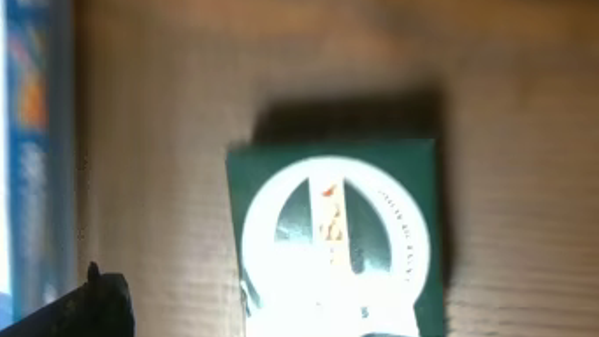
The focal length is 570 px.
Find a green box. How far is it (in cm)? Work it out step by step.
Location: (334, 202)
Edge pixels: (237, 247), (440, 240)
Size in the image = sqrt((440 - 237)^2 + (247 - 240)^2) = 203 px
True size: about 6.2 cm
Distance = focal length * true size / size in the image = 570 * 6.2 / 203 = 17.4 cm
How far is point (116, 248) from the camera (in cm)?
20.8
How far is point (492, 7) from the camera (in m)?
0.18
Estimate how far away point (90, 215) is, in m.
0.21
